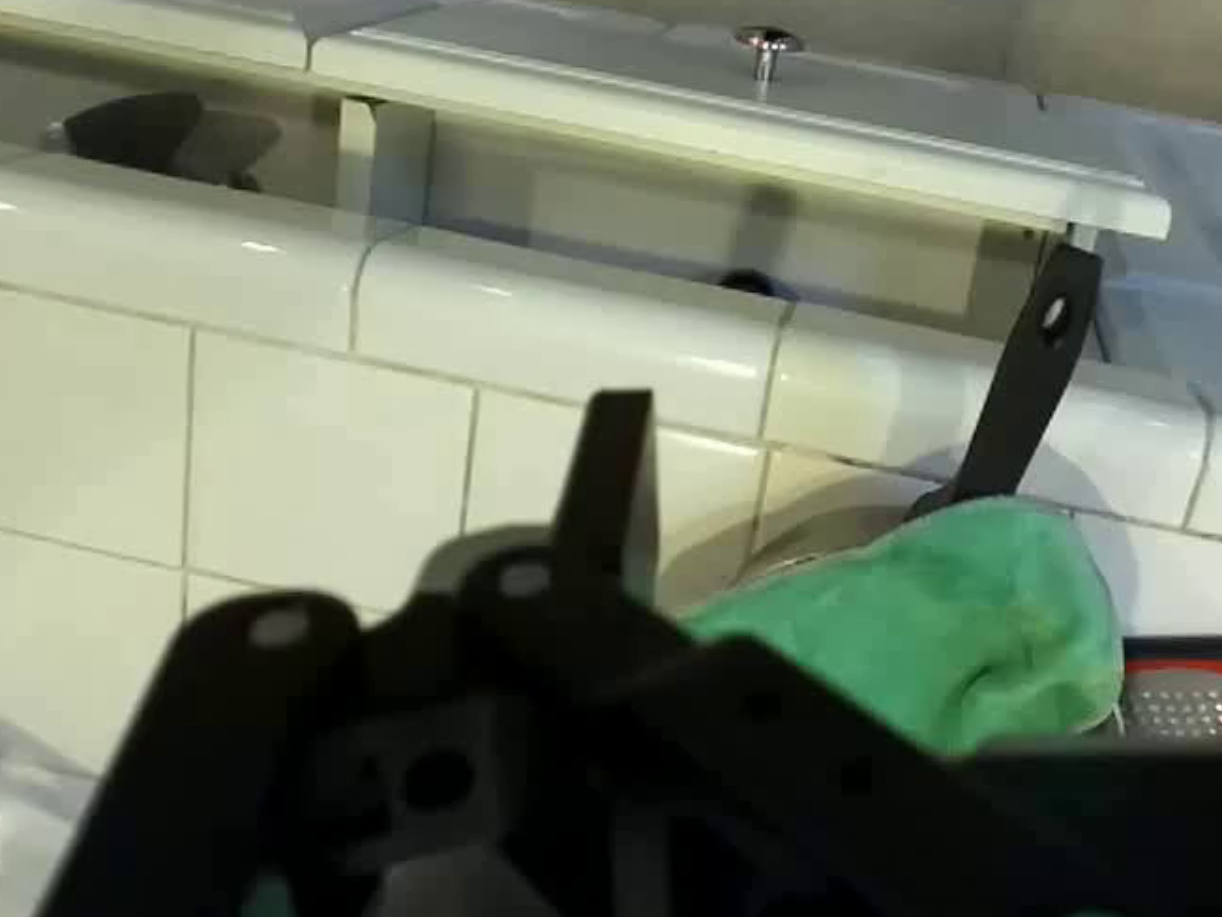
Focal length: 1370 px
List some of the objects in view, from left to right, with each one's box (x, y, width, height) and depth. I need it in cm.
black kitchen utensil: [60, 92, 144, 82], 67.7 cm
green cloth: [684, 499, 439, 257], 46.0 cm
black handled pan: [737, 244, 365, 339], 43.5 cm

